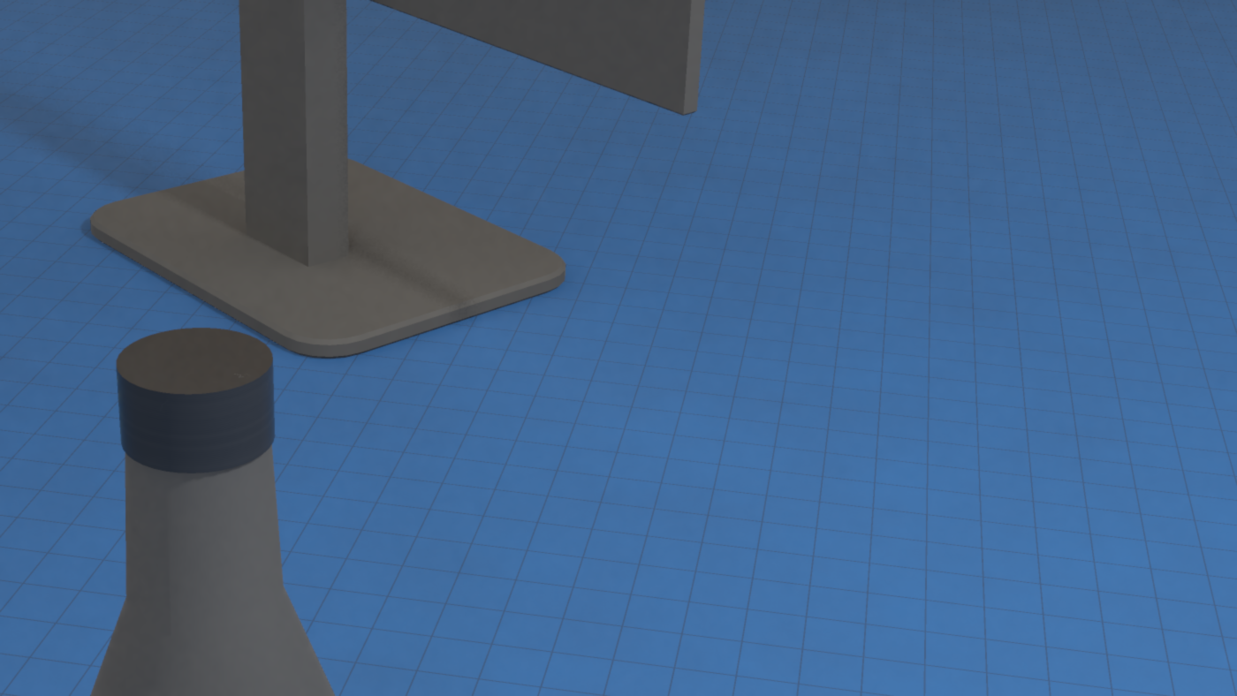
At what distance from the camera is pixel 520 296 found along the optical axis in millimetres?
978

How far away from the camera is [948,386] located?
919 mm

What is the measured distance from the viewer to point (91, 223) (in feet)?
3.36

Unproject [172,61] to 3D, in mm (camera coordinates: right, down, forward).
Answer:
(-301, -194, 1313)

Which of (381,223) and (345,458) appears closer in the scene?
(345,458)

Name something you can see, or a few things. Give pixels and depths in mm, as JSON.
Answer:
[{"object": "monitor", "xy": [393, 226], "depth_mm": 1038}]

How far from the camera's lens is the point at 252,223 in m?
1.01

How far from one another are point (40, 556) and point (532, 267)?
1.094ft

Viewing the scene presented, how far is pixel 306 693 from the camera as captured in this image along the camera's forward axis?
1.327 ft

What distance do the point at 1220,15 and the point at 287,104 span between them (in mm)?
903

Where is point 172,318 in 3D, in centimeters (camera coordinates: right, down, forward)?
(-21.6, -1.4, 94.2)

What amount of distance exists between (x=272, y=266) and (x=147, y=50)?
41.4 centimetres

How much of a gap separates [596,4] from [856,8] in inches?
29.47

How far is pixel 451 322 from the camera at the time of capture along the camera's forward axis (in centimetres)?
95.0

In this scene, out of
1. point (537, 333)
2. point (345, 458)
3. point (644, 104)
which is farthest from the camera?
point (644, 104)

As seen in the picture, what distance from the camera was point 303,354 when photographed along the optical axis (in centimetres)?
91.0

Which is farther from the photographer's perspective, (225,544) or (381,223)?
(381,223)

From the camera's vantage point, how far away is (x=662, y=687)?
0.69 m
